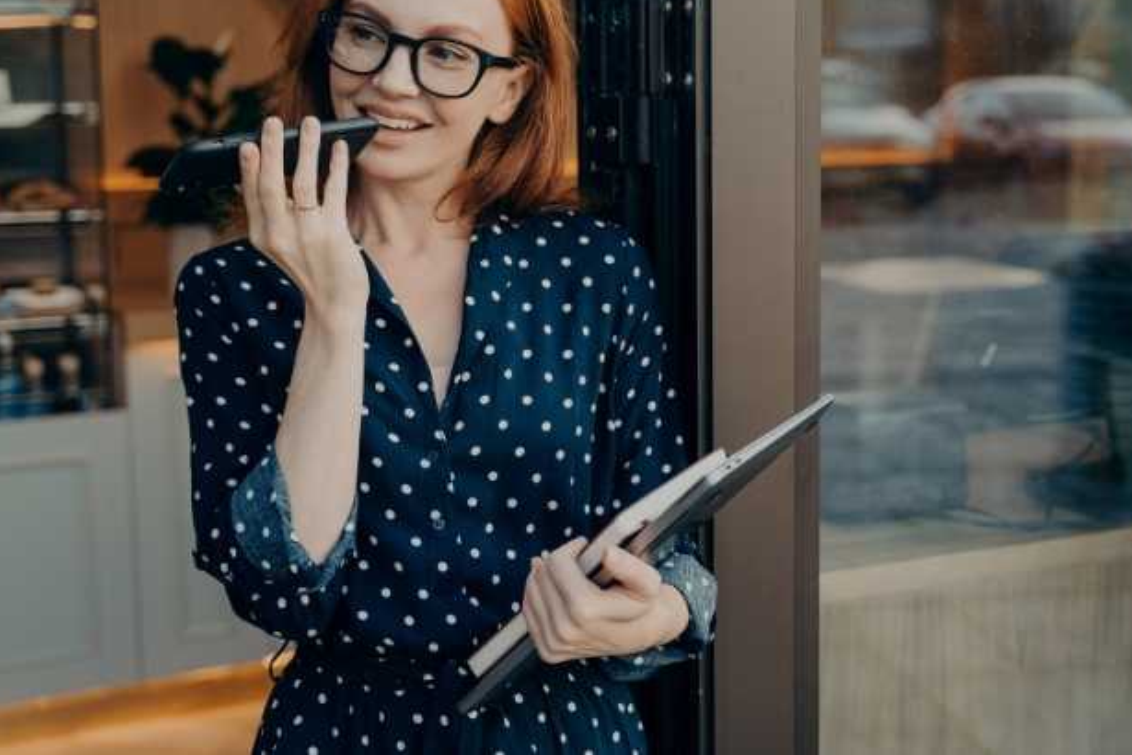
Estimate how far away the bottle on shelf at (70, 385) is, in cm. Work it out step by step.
Edge pixels: (66, 351), (69, 412)
True size ≈ 13.1 cm
Apparent size = √((69 - 66)² + (412 - 351)²) = 61 px
Focal length ≈ 1480 px
Depth = focal length × true size / apparent size = 1480 × 13.1 / 61 = 317.8 cm
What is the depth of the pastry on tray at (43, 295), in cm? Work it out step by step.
Edge pixels: (0, 299), (86, 297)
True size ≈ 18.7 cm
Apparent size = √((86 - 0)² + (299 - 297)²) = 86 px
Depth = focal length × true size / apparent size = 1480 × 18.7 / 86 = 321.8 cm
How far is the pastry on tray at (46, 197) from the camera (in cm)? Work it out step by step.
Edge pixels: (5, 196), (77, 195)
True size ≈ 15.6 cm
Apparent size = √((77 - 5)² + (196 - 195)²) = 72 px
Depth = focal length × true size / apparent size = 1480 × 15.6 / 72 = 320.7 cm
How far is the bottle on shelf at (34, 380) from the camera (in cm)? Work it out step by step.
Edge pixels: (32, 353), (36, 416)
True size ≈ 13.5 cm
Apparent size = √((36 - 32)² + (416 - 353)²) = 63 px
Depth = focal length × true size / apparent size = 1480 × 13.5 / 63 = 317.1 cm
